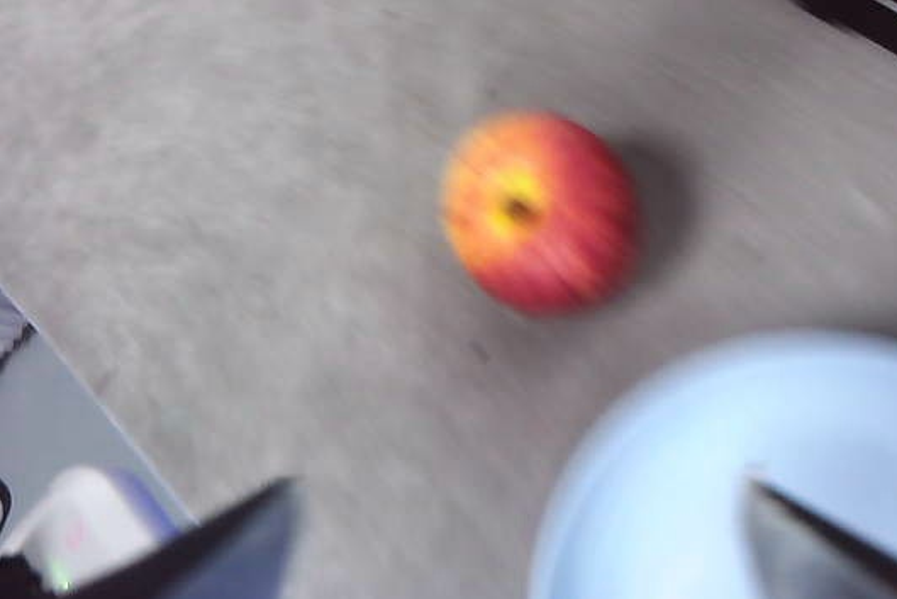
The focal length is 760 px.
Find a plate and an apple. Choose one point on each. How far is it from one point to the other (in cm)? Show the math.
Plate: at (870, 445), depth ≈ 27.1 cm
Apple: at (541, 209), depth ≈ 28.2 cm
Difference across the image ≈ 14.4 cm
Depth difference = 28.2 - 27.1 = 1.1 cm
Straight-line distance = √(difference across the image² + depth difference²) = √(14.4² + 1.1²) = 14.4 cm
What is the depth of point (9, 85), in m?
0.477
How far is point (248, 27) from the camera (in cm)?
41.6
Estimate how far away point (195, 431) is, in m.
0.382
